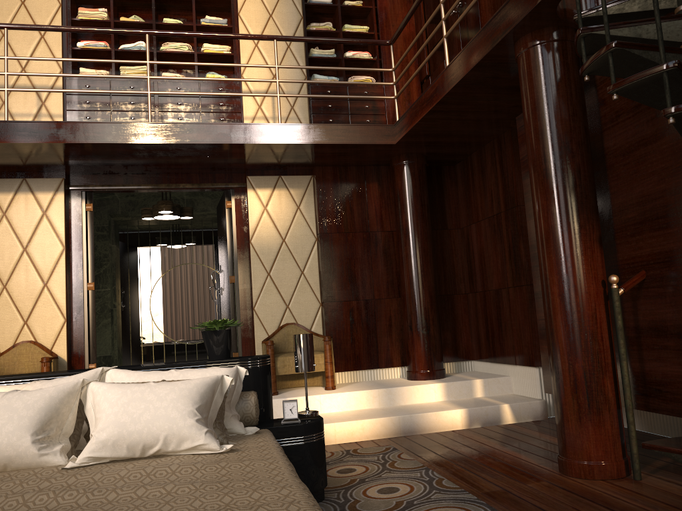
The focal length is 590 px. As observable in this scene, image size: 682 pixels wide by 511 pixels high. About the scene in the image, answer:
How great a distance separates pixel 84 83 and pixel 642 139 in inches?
173

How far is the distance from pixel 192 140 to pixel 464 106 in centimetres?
200

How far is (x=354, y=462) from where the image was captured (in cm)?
337

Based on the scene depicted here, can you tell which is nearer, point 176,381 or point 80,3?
point 176,381

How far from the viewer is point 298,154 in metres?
4.89

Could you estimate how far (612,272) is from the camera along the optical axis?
3036 millimetres

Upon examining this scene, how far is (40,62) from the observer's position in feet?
16.3

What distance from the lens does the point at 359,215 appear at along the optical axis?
5.32 m

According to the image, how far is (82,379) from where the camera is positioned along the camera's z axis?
2168mm

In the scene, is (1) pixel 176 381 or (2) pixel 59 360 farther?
(2) pixel 59 360

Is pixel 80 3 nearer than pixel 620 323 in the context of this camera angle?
No

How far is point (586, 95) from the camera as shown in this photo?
318 centimetres

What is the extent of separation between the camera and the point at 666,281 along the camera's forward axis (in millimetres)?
2683

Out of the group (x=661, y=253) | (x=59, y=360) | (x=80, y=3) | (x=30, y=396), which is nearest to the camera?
(x=30, y=396)

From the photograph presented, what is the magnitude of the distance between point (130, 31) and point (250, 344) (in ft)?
8.83

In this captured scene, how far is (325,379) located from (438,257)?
1541 millimetres

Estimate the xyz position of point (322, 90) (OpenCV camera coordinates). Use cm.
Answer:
(-18, -155, 555)

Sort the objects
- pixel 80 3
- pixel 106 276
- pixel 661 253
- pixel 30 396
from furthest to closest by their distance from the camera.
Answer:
pixel 106 276 → pixel 80 3 → pixel 661 253 → pixel 30 396

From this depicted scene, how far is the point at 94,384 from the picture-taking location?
2.17m

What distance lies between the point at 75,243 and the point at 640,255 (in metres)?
4.24

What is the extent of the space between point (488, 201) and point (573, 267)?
7.17 feet

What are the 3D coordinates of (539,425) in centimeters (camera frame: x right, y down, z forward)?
(138, 118, 409)

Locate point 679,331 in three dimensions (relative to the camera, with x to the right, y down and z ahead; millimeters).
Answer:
(1502, 335, 2620)
